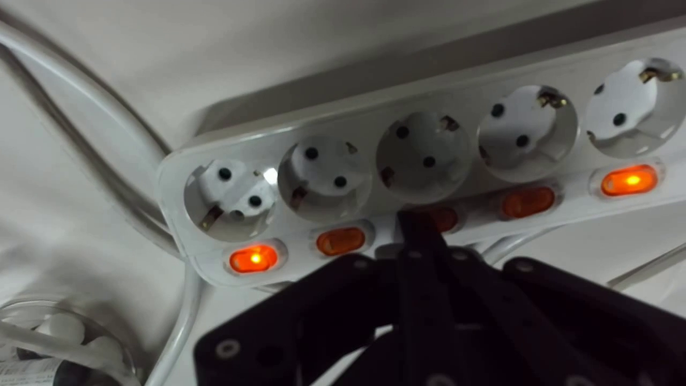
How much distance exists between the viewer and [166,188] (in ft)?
0.55

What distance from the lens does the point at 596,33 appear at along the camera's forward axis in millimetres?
190

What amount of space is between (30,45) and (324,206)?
149mm

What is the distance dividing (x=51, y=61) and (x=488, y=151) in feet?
0.66

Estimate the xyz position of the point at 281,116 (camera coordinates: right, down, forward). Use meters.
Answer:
(-0.029, -0.036, 0.182)

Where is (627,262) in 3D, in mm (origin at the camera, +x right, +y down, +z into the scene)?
(170, 41, 237)

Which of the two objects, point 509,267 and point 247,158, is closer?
point 509,267

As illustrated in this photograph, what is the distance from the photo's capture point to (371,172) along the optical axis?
0.541 feet

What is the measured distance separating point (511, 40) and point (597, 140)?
0.06m

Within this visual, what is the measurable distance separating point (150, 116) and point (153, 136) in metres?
0.01

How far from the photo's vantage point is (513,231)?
0.584 ft

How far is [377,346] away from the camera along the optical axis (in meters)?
0.09

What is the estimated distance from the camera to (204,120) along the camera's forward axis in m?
0.20

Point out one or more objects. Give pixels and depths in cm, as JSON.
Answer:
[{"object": "end switch", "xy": [253, 259], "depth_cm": 18.1}]

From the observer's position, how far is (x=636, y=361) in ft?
0.32

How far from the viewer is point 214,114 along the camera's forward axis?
0.639ft

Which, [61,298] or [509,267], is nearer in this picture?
[509,267]

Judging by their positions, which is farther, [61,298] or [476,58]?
[61,298]
